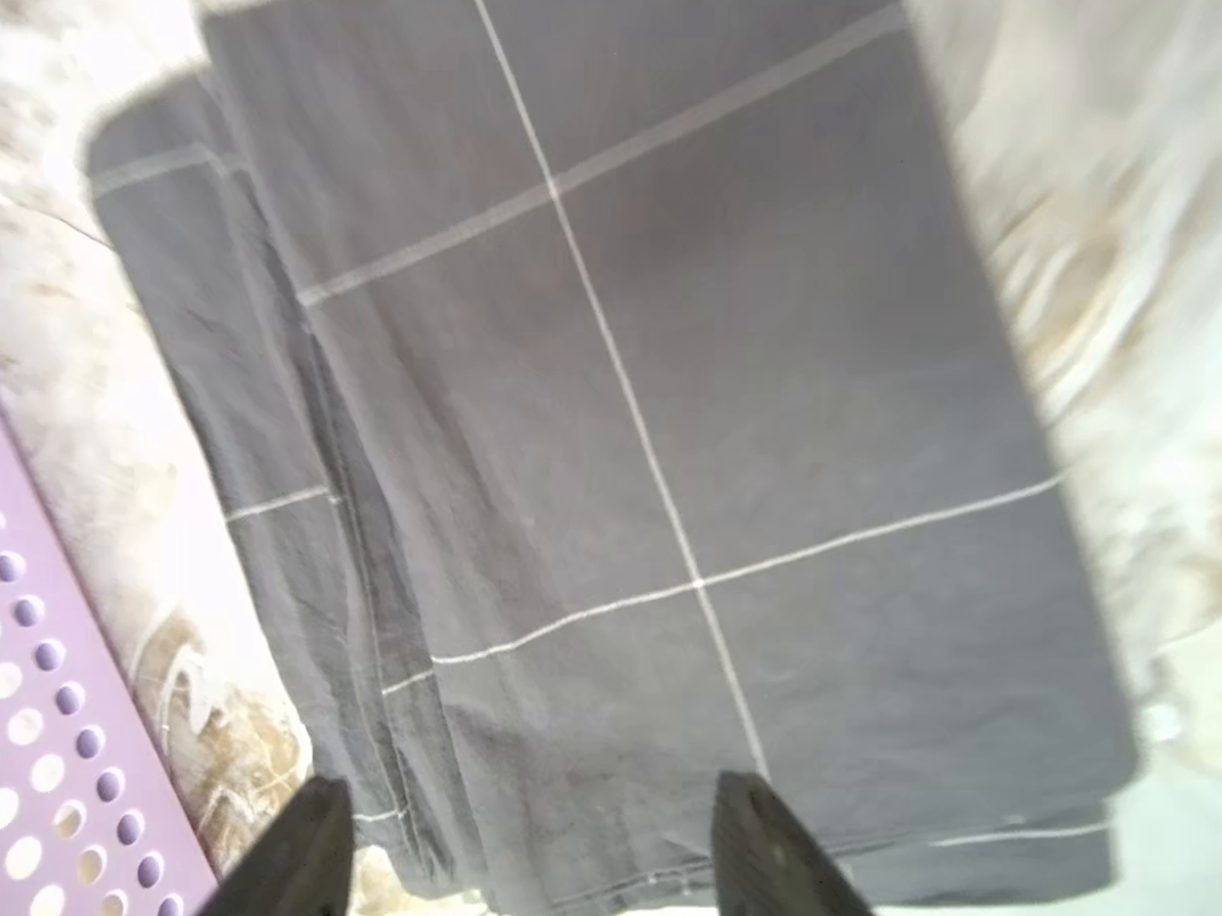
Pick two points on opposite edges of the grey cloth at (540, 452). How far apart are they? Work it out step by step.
Physical size: about 22.0 cm
Edges: (238, 546), (996, 312)
Size in pixels = sqrt((996 - 238)^2 + (546 - 312)^2) = 793 px
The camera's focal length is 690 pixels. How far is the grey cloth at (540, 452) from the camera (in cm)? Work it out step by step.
Distance from the camera = focal length * physical size / size in pixels = 690 * 22.0 / 793 = 19.1 cm
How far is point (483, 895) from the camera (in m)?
0.221
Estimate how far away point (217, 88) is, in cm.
19.7
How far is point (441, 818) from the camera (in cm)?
21.9
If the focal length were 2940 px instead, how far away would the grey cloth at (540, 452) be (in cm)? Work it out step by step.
Distance from the camera = focal length * physical size / size in pixels = 2940 * 22.0 / 793 = 81.6 cm
